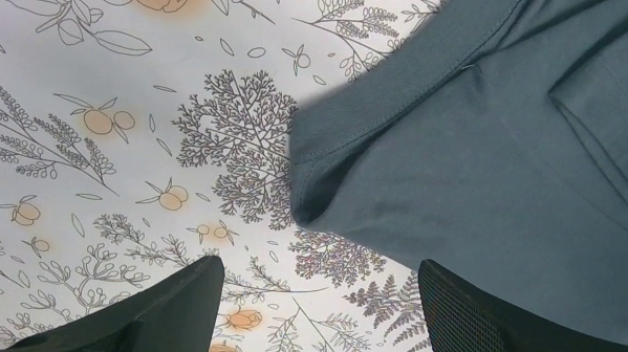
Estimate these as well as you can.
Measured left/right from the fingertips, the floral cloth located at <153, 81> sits 2.7 in left.
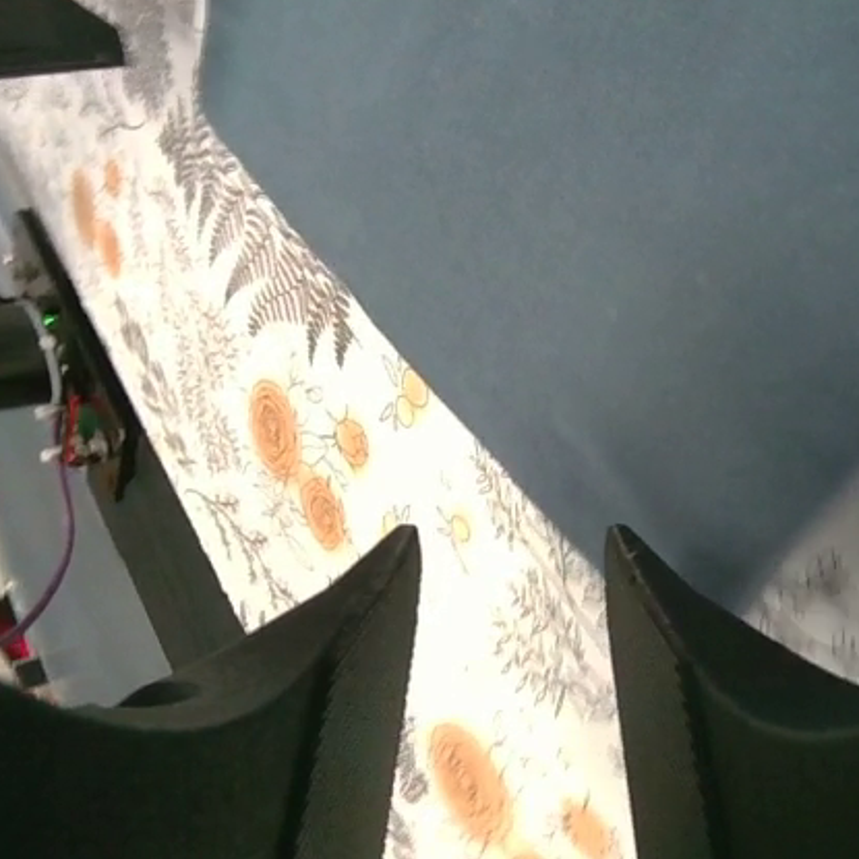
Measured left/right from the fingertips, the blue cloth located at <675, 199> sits 1.3 in right.
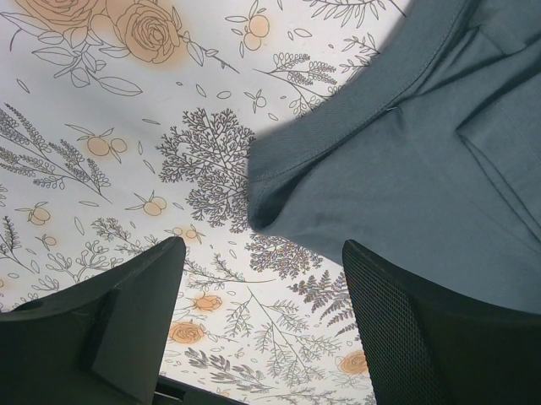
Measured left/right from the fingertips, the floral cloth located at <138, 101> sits 2.5 in left.
